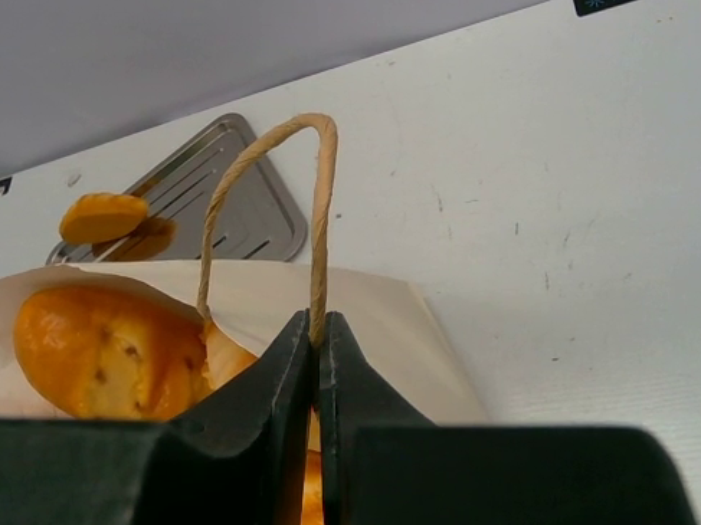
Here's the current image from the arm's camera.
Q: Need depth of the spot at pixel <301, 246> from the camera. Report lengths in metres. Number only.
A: 0.612
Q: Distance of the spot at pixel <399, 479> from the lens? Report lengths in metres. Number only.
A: 0.033
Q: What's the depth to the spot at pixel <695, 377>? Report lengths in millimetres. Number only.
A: 419
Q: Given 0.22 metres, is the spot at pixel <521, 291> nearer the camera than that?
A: no
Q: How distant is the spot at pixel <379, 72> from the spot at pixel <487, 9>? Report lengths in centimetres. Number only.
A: 13.9
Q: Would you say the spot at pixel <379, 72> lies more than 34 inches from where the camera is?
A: no
